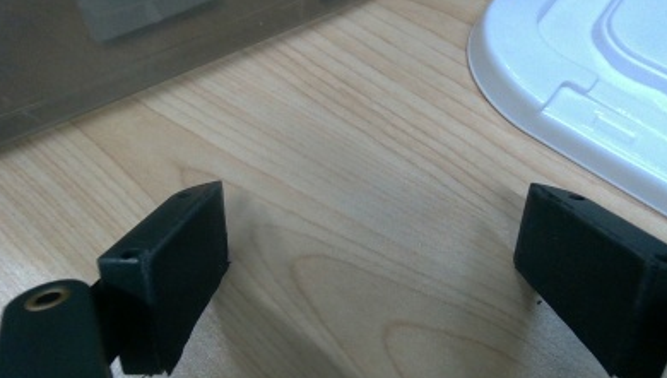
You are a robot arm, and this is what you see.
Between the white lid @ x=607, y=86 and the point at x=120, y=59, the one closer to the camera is the white lid @ x=607, y=86.
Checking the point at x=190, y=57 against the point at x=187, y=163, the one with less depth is the point at x=187, y=163.
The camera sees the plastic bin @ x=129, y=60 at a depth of 14 cm.
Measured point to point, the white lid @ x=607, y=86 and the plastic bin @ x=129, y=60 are 16 cm apart.
